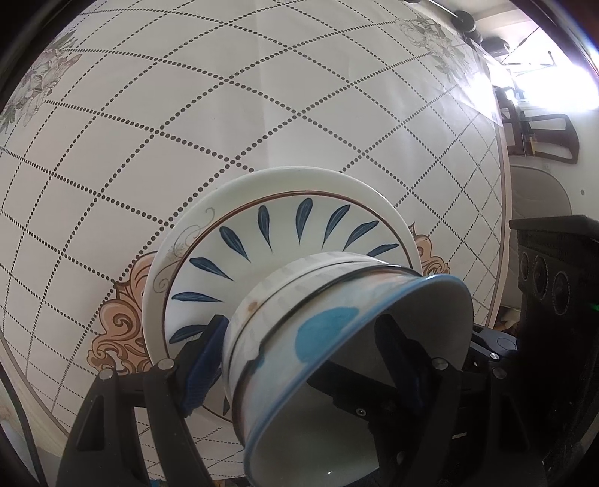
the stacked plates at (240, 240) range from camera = 12.9 centimeters
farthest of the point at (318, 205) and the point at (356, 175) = the point at (356, 175)
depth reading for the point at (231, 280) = 13.7 centimeters
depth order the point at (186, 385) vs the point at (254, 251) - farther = the point at (254, 251)
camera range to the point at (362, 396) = 8.6 centimeters
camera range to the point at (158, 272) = 10.5 centimeters
